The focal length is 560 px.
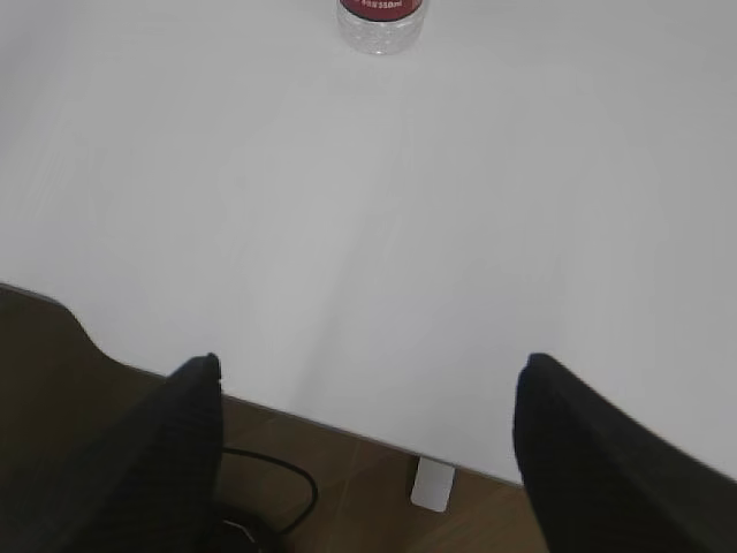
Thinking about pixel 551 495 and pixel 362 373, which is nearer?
pixel 551 495

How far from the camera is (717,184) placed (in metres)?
0.377

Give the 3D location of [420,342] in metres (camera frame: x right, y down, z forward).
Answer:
(0.029, 0.051, 0.331)

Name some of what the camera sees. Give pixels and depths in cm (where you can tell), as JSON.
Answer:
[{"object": "black cable", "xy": [314, 491]}, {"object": "brown floor", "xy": [344, 494], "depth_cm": 103.1}, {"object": "small white strip", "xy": [434, 483], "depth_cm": 102.6}]

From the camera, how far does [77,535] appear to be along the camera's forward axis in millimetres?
64

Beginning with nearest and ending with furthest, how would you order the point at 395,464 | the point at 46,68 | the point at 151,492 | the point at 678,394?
the point at 151,492, the point at 678,394, the point at 46,68, the point at 395,464

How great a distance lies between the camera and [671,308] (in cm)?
34.2

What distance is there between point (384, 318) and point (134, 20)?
295 mm

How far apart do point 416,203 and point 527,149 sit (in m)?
0.088

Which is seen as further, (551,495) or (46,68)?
(46,68)

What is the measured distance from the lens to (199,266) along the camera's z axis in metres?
0.347

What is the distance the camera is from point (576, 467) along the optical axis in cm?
9.0

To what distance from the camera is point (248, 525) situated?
39.48 inches

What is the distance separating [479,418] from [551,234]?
0.126m

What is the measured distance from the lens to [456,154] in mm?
383

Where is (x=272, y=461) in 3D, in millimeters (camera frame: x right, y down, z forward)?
(-182, 379, 1046)

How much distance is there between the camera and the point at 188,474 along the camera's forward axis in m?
0.094

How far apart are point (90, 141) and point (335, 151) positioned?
0.539 feet
